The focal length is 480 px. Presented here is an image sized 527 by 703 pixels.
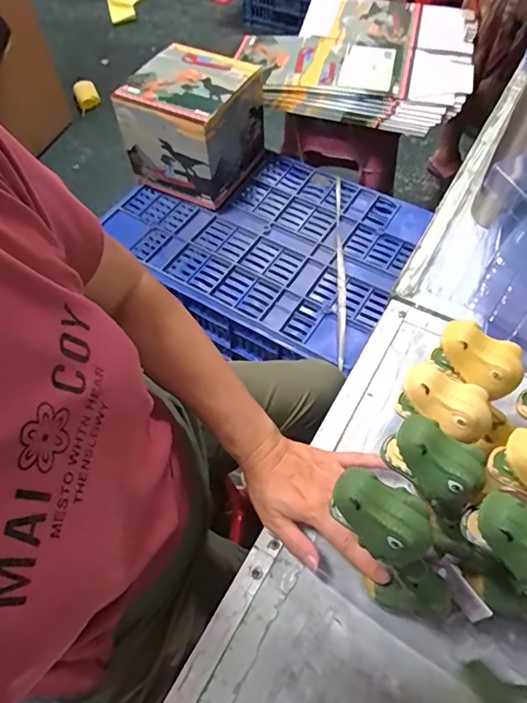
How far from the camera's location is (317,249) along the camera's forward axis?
100.8cm

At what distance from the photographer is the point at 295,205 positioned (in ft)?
3.542

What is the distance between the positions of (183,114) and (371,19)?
62.7cm

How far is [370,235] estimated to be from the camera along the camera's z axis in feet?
3.384

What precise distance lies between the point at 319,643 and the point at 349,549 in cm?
8.6

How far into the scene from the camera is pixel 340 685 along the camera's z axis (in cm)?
42.4

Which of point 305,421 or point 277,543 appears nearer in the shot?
point 277,543

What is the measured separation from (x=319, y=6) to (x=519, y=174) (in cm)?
95.4

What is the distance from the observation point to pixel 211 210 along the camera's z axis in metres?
1.052

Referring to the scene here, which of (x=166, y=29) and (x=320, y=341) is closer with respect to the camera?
(x=320, y=341)

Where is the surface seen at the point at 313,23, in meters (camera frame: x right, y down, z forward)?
(0.127, -0.840, 1.238)

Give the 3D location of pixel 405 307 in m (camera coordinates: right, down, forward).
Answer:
(0.186, -0.058, 0.636)

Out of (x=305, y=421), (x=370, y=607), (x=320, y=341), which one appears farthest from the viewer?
(x=320, y=341)

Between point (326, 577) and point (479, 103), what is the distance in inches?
55.14

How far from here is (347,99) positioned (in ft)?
3.433

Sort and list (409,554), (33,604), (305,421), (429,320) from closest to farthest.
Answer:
(33,604), (409,554), (429,320), (305,421)

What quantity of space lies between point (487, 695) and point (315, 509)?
188mm

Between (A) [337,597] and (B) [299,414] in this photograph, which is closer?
(A) [337,597]

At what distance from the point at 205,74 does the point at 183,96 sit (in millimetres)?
71

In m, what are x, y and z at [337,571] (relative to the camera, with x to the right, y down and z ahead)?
(0.072, 0.213, 0.470)

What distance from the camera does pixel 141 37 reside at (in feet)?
7.109

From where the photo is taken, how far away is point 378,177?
1256mm

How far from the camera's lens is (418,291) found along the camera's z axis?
0.653m
